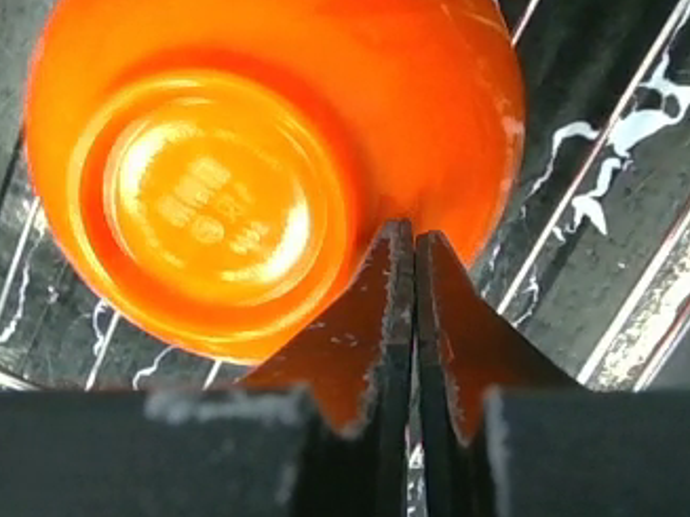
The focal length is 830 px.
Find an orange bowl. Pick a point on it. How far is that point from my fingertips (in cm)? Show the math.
Where the fingertips would meet: at (414, 245), depth ≈ 14.9 cm
Orange bowl: at (277, 74), depth ≈ 13.6 cm
Ahead = object depth - fingertip depth = 13.6 - 14.9 = -1.3 cm
Right of the fingertips ≈ -2.2 cm
Down from the fingertips ≈ -3.0 cm
Straight-line distance = √(ahead² + right² + down²) = √((-1.3)² + (-2.2)² + (-3.0)²) = 3.9 cm
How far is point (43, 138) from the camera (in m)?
0.155
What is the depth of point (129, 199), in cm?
14.4
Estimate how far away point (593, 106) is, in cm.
22.1
